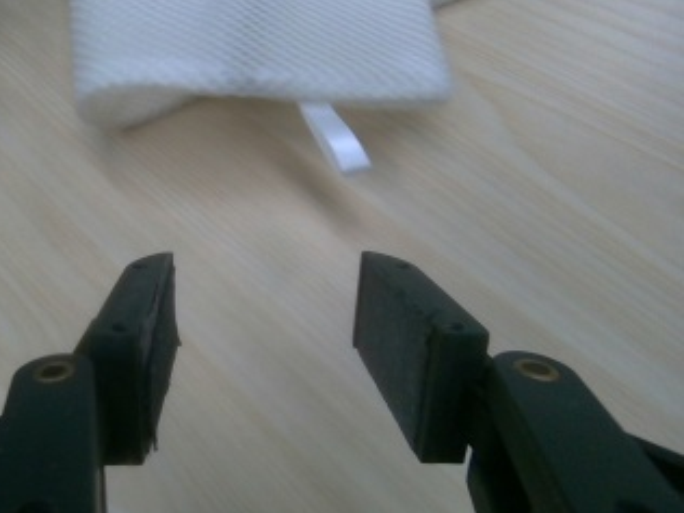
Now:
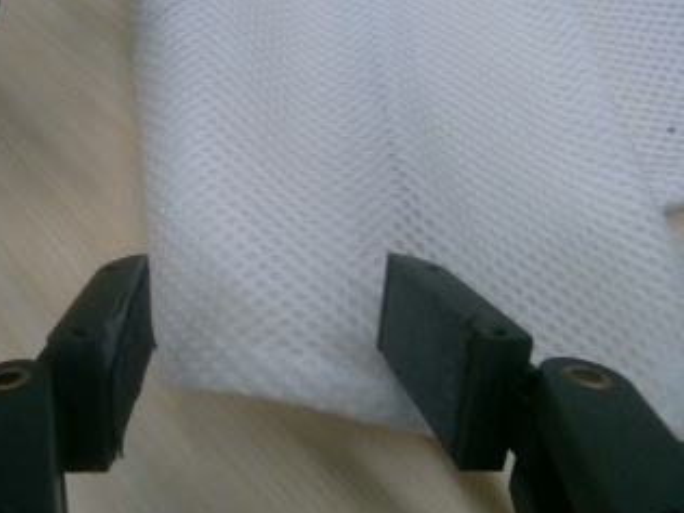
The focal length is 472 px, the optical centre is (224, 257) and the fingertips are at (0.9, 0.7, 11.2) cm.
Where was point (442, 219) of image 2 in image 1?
[274, 10]
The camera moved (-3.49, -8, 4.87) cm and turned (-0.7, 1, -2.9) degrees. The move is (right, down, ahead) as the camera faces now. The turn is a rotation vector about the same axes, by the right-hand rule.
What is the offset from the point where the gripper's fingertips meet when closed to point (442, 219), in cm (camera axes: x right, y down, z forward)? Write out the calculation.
Match in image 1: (274, 10)
Lens distortion: small
Without the rotation = (274, 10) rotated by (0.7, -1, 2.9) degrees = (279, 6)
Parallax in y = 6 − 219 = -213 px
Pixels from centre = 6 − 257 = -251 px
Depth = (focal length × move down − pixels from centre × move ahead) ÷ parallax = (472 × (-8) − (-251) × 4.87) ÷ (-213) = (-3776 − (-1222.37)) ÷ (-213) = -2553.63 ÷ (-213) = 12.0 cm
Right of the camera = (x − centre x) × depth ÷ focal length = (442 − 224) × 12.0 ÷ 472 = 5.5 cm
Down from the camera = (y − centre y) × depth ÷ focal length = (219 − 257) × 12.0 ÷ 472 = -1.0 cm
Offset = (right, down, depth) − fingertips = (5.5, -1.0, 12.0) − (0.9, 0.7, 11.2) = (4.6, -1.7, 0.8) cm
Between the fingers? maybe
